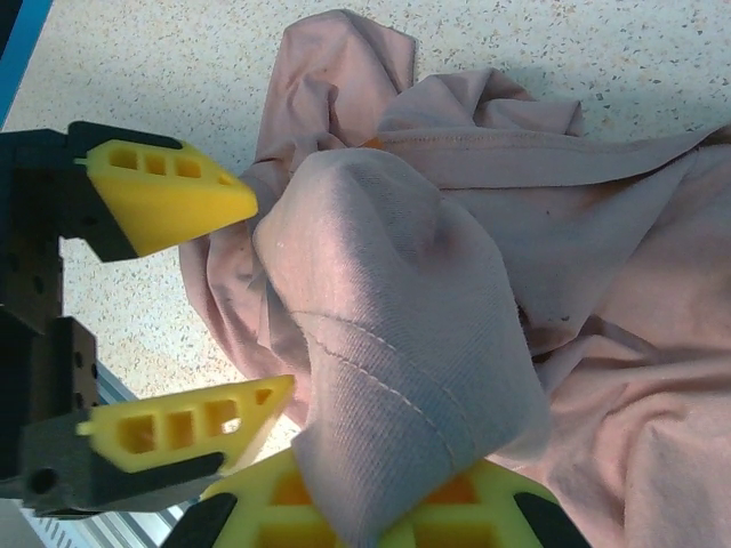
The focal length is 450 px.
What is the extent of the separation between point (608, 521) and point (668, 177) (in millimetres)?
169

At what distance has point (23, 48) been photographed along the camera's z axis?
547 millimetres

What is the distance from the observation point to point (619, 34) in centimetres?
25.4

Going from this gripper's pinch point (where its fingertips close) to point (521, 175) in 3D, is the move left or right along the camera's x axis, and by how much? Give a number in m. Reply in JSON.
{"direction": "right", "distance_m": 0.073}

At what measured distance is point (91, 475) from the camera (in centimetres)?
11.4

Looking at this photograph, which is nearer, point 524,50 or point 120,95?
point 524,50

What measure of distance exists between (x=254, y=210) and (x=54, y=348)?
9.1cm

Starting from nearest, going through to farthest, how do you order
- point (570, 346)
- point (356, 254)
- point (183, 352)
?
point (356, 254) < point (570, 346) < point (183, 352)

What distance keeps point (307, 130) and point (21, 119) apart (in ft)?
1.372

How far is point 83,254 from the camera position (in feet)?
1.435

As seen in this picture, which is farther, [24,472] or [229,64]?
[229,64]

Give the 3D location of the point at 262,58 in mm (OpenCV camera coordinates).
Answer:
(-87, -183, 369)

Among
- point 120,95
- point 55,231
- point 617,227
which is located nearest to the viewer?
point 55,231

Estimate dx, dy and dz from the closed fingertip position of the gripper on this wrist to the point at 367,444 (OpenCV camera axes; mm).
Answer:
(-1, -13, -34)

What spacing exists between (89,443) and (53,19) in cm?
60.4

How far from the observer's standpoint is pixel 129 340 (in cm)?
39.4

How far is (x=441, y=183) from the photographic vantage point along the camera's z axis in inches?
8.74

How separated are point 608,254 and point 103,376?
417 mm

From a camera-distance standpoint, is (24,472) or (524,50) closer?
(24,472)

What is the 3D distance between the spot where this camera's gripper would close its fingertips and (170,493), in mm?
73

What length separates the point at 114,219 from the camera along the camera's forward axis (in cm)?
17.9

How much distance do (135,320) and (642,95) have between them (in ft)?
1.352

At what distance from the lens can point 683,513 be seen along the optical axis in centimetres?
21.2

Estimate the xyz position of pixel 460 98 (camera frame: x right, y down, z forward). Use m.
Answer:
(0.050, -0.096, 0.237)

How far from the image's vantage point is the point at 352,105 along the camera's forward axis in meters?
0.316

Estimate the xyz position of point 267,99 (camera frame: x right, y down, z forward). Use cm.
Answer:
(-7.8, -14.1, 35.1)

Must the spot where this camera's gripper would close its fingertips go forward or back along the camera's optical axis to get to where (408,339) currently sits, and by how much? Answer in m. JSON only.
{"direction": "back", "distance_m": 0.024}
